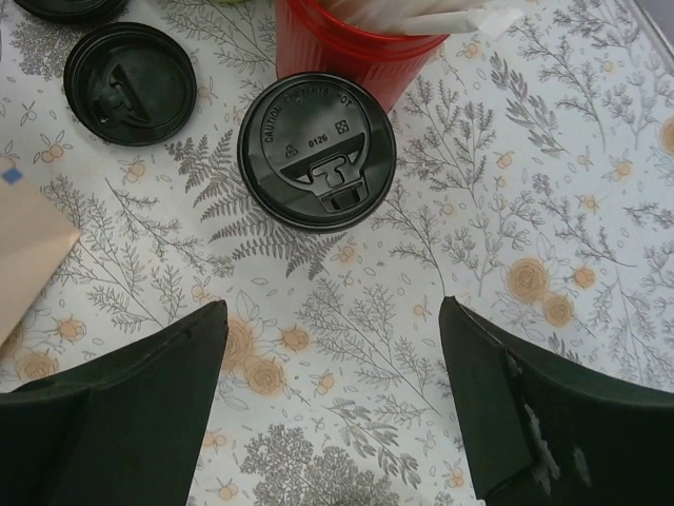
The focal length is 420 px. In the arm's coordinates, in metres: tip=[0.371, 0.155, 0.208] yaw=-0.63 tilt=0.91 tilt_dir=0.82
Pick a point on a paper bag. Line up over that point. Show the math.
Paper bag: at (38, 236)
Going straight down, the gripper lands at: (303, 287)
Offset right in the picture: about -0.202 m
Offset up in the picture: about 0.040 m
Picture right, in the arm's axes = (cos(yaw), sin(yaw)) = (cos(-0.63), sin(-0.63)) = (0.808, -0.589)
Picture up, in the arm's axes = (-sin(yaw), cos(yaw)) = (0.589, 0.808)
Move = offset right * picture right + offset up * picture up = -0.202 * (0.808, -0.589) + 0.040 * (0.589, 0.808) = (-0.140, 0.151) m
Target = tip + move = (0.371, 0.155) + (-0.140, 0.151) = (0.231, 0.306) m
Length of the move = sqrt((-0.140)^2 + 0.151^2) = 0.206 m
Already lined up (within 0.02 m)? 0.206 >= 0.02, so no
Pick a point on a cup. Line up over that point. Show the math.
Cup: at (317, 42)
Going straight down, the gripper lands at: (303, 287)
Offset right in the picture: about 0.000 m
Offset up in the picture: about 0.131 m
Picture right, in the arm's axes = (cos(yaw), sin(yaw)) = (cos(-0.63), sin(-0.63)) = (0.808, -0.589)
Picture up, in the arm's axes = (-sin(yaw), cos(yaw)) = (0.589, 0.808)
Move = offset right * picture right + offset up * picture up = 0.000 * (0.808, -0.589) + 0.131 * (0.589, 0.808) = (0.077, 0.106) m
Target = tip + move = (0.371, 0.155) + (0.077, 0.106) = (0.448, 0.261) m
Length of the move = sqrt(0.077^2 + 0.106^2) = 0.131 m
Already lined up (within 0.02 m)? 0.131 >= 0.02, so no
